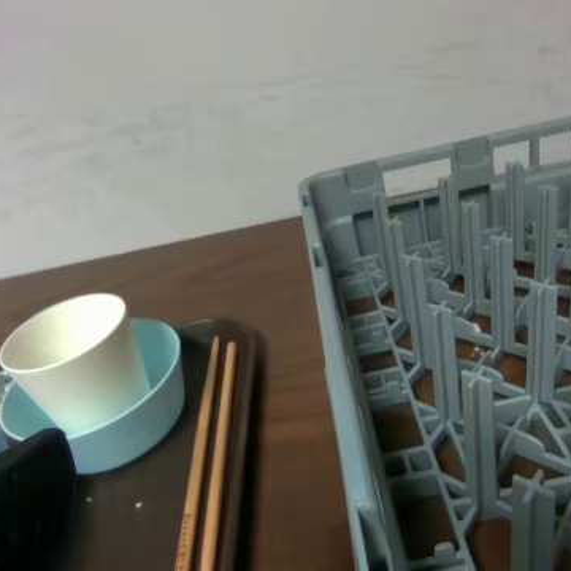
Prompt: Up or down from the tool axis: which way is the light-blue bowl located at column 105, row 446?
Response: down

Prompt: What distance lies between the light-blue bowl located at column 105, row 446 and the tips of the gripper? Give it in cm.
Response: 26.2 centimeters

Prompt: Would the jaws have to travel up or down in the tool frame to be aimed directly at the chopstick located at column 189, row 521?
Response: down

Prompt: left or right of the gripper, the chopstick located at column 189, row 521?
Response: left

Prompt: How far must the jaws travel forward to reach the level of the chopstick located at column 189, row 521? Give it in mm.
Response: 128 millimeters

